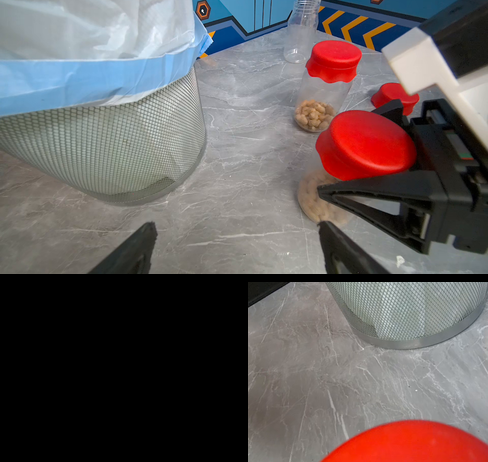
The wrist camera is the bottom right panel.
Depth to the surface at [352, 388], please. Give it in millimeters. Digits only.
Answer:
258
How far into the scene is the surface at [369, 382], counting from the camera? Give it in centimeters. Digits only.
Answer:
25.4
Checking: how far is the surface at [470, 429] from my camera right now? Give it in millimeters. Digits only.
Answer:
177
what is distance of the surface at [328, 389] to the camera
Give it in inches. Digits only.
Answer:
10.6
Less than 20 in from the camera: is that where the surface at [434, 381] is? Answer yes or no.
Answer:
Yes.
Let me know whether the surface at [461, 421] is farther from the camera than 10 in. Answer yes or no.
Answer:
No.
